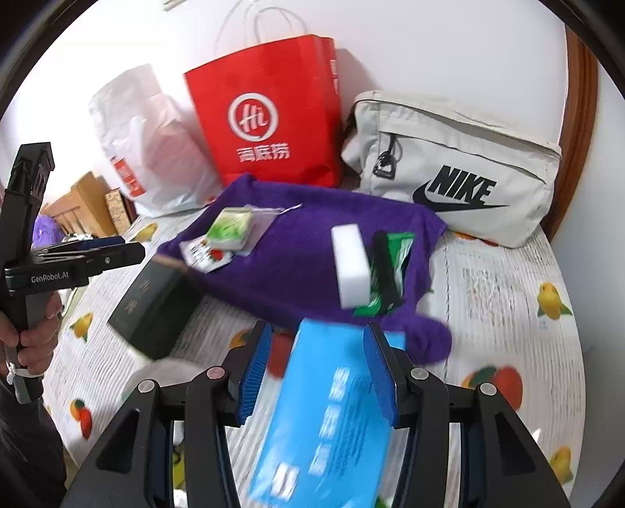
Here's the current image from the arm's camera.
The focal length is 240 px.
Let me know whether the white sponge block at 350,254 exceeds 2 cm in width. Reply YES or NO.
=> YES
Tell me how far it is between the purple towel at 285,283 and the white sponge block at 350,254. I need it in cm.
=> about 9.5 cm
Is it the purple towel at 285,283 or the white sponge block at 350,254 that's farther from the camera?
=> the purple towel
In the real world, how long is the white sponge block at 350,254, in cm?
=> about 9.3 cm
